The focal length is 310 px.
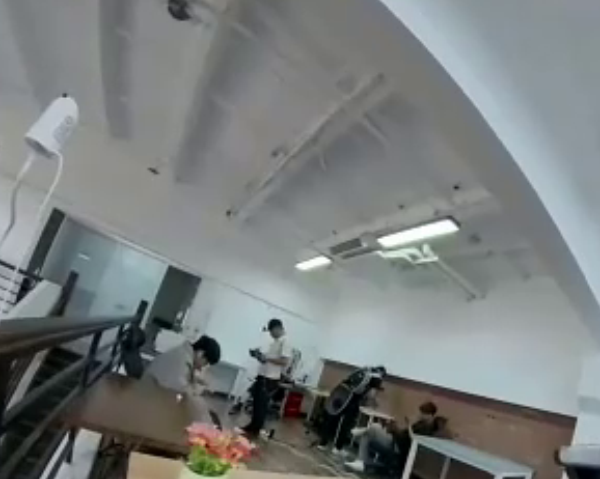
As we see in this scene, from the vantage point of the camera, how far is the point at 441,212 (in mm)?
3623

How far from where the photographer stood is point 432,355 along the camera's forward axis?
161.49 inches

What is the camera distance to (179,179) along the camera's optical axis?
6.855 metres

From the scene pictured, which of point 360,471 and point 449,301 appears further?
point 449,301

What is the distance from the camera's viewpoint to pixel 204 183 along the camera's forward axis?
6.509m

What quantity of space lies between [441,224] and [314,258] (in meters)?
2.883

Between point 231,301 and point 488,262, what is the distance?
5110 millimetres

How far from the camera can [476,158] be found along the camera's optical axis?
1.234 m

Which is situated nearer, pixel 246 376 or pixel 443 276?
pixel 443 276

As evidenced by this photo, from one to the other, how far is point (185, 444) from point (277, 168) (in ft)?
12.655

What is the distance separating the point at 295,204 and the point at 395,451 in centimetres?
406.8

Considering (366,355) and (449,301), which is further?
(366,355)

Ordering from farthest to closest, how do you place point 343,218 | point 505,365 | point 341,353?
point 341,353 → point 343,218 → point 505,365

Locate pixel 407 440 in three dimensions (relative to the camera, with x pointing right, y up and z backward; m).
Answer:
(1.247, -2.516, -3.228)

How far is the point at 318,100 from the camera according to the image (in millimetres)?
3445

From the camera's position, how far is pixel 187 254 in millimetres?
6819

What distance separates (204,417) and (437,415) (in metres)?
3.154

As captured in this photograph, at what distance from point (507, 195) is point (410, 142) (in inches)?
79.60

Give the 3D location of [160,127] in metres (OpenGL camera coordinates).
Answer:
(-2.239, 1.825, -5.346)

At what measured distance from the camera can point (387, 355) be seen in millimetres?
4965

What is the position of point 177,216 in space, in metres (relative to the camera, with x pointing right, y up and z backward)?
(-2.499, 0.525, -6.883)

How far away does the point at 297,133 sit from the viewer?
160.13 inches

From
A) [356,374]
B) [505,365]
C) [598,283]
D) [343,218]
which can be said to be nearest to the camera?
[598,283]
